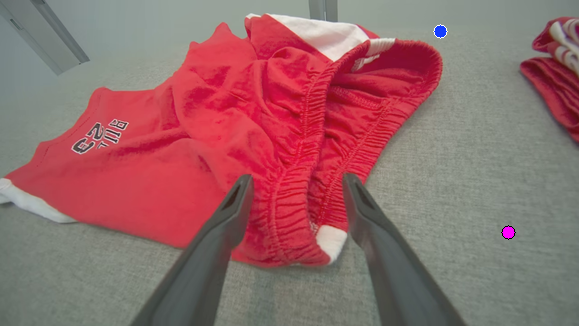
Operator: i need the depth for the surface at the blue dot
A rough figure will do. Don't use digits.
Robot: twenty-six centimetres
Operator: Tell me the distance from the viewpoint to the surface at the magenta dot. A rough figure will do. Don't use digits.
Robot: eleven centimetres
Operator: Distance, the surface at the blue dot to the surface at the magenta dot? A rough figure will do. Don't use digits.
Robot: twenty-five centimetres
